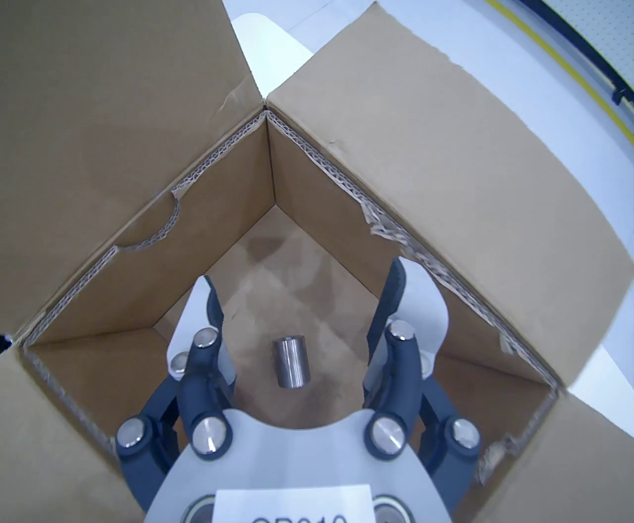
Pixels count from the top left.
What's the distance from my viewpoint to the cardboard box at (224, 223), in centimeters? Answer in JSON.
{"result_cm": 24.4}
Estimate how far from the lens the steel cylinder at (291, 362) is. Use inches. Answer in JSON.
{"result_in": 10.0}
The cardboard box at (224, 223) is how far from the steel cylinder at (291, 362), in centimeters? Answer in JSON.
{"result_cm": 16.1}
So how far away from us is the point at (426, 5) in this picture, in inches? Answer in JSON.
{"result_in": 48.0}
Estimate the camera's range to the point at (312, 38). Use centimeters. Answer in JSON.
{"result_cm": 111.0}
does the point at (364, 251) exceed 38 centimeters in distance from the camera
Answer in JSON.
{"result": false}
